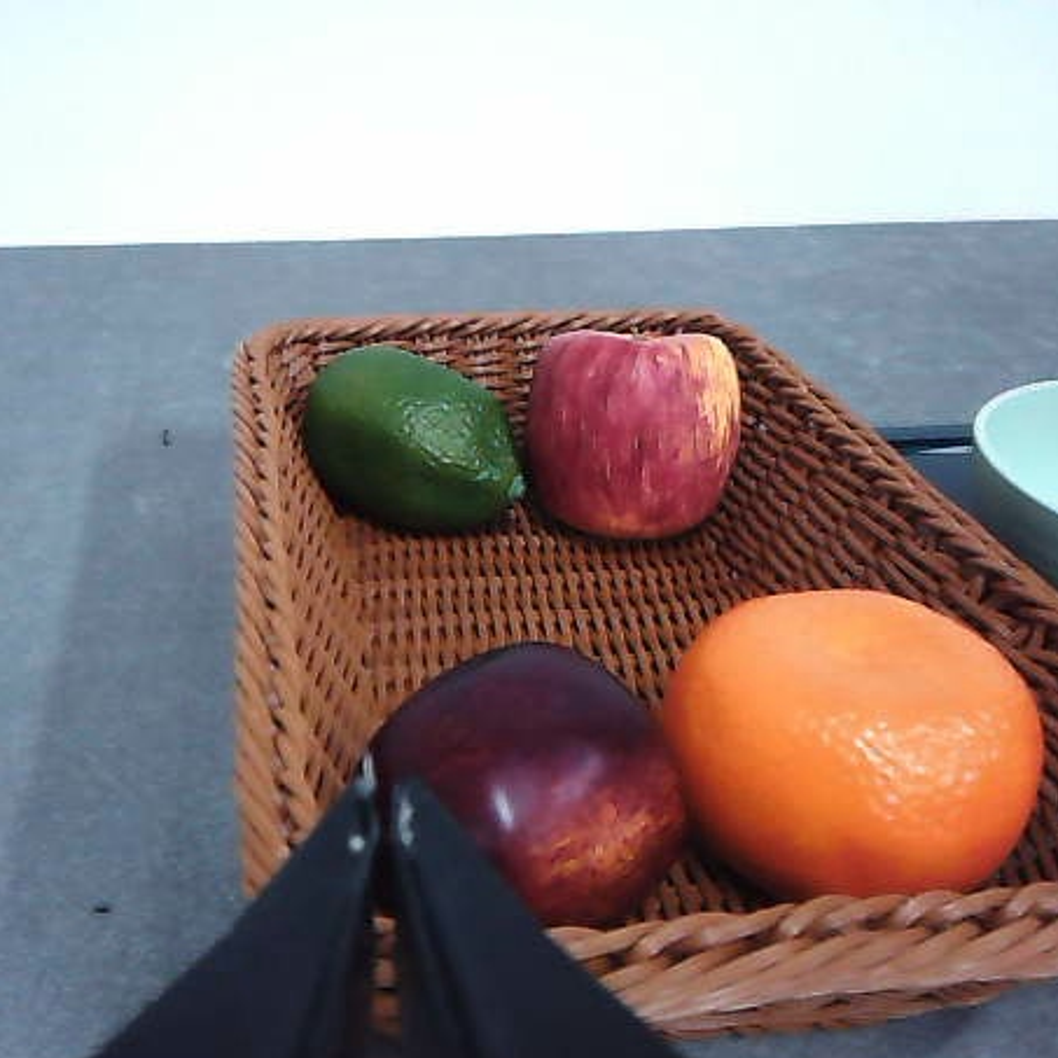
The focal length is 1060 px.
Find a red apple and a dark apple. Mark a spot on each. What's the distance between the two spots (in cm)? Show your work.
Red apple: pixel (634, 430), depth ≈ 33.0 cm
Dark apple: pixel (540, 778), depth ≈ 19.6 cm
Difference across the image ≈ 9.3 cm
Depth difference = 33.0 − 19.6 = 13.4 cm
Total distance = √(difference across the image² + depth difference²) = √(9.3² + 13.4²) = 16.3 cm
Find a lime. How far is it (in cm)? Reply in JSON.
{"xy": [412, 435], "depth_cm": 34.4}
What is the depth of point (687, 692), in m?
0.24
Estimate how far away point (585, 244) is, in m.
0.71
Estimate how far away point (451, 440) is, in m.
0.34
